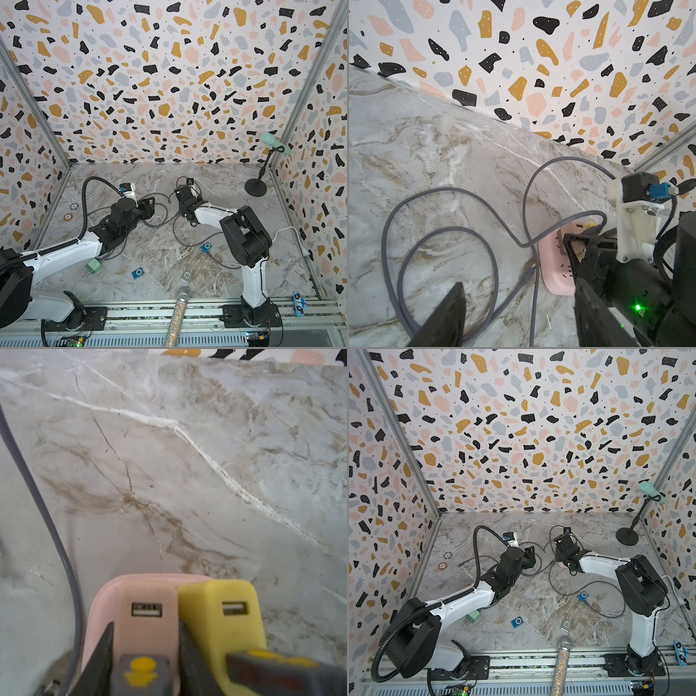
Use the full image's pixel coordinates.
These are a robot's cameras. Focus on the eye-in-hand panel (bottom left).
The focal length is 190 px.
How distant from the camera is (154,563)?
16.0 cm

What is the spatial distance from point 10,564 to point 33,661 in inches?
2.68

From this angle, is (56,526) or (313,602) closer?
(56,526)

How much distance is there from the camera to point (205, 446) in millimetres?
216

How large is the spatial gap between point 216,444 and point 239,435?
3.2cm

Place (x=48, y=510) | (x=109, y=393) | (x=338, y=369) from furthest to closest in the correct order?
(x=338, y=369)
(x=109, y=393)
(x=48, y=510)

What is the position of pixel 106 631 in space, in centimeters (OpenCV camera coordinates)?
(-3.0, 4.5, 8.2)

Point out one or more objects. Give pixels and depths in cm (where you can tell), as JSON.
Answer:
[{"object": "grey cable plug", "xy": [143, 674]}, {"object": "pink charger block", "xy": [145, 595], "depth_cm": 8.1}]

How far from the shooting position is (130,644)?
73mm

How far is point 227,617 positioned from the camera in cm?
8.3

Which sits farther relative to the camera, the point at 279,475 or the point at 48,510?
the point at 279,475

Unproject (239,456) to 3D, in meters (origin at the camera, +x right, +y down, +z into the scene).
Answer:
(0.068, -0.065, 0.219)

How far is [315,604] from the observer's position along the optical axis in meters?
0.177

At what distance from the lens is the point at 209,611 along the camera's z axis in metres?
0.082

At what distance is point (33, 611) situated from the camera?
12.8cm

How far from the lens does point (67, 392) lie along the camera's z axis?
0.207 metres

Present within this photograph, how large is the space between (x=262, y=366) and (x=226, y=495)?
209 millimetres

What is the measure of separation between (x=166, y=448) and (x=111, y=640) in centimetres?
17.4
